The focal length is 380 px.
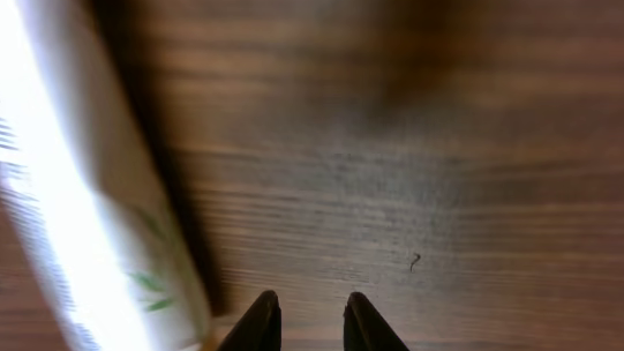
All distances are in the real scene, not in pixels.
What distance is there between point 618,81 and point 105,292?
165 mm

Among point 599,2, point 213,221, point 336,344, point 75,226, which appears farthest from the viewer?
point 336,344

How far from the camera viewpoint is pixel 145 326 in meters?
0.131

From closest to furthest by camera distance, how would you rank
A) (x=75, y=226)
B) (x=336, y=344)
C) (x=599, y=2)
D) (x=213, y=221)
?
1. (x=599, y=2)
2. (x=75, y=226)
3. (x=213, y=221)
4. (x=336, y=344)

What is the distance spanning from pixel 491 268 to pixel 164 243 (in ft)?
0.389

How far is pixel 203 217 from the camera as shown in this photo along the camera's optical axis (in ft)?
0.483

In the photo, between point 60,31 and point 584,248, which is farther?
point 584,248

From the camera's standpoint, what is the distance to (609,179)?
110 millimetres

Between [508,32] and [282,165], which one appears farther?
[282,165]

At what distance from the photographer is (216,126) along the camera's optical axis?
12.4cm

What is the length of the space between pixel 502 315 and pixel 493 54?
10.5cm

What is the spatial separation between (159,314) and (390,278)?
0.087 metres

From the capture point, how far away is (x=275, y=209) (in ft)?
0.455

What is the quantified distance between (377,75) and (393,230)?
0.057m

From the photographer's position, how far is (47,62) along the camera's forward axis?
102 mm

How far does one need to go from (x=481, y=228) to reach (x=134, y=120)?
12.3cm

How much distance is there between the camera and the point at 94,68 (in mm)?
110

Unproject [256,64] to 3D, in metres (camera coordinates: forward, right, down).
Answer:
(0.110, -0.016, -0.033)

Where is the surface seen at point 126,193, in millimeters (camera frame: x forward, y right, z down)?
(122, -61, 6)

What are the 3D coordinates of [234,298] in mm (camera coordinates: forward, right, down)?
(172, -36, 57)

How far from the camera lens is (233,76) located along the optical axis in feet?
0.373

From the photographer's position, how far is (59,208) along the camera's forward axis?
0.379ft

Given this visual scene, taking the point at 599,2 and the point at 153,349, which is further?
the point at 153,349
